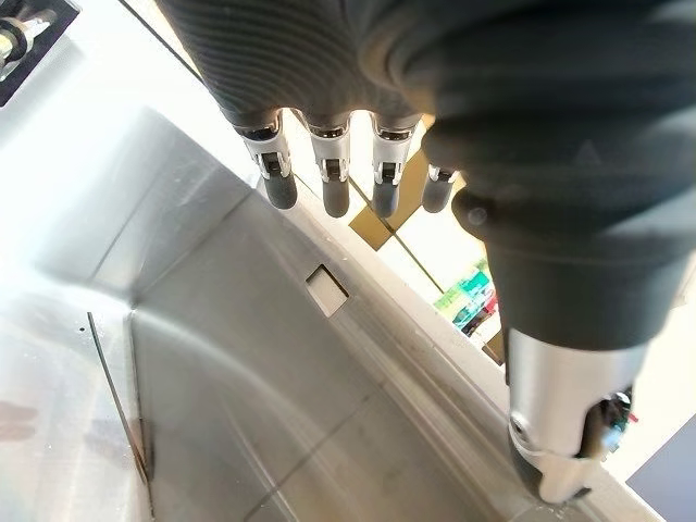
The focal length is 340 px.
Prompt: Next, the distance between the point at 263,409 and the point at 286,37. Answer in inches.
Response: About 7.9in apart.

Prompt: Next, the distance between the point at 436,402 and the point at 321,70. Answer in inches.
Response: About 6.0in apart.

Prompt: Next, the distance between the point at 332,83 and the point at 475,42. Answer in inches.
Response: About 1.6in apart.

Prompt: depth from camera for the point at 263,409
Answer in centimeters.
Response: It's about 21.4cm away.

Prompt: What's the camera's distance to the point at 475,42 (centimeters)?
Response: The camera is 4.4cm from the point at 475,42.

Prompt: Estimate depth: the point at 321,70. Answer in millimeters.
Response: The depth is 72mm.

